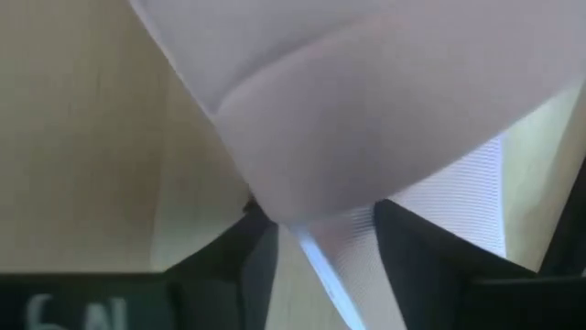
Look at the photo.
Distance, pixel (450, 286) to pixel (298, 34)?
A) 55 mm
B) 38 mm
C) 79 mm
C)
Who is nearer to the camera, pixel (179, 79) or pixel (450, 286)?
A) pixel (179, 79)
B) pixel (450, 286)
B)
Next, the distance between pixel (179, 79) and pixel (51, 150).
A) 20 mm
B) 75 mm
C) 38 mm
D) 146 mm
C)
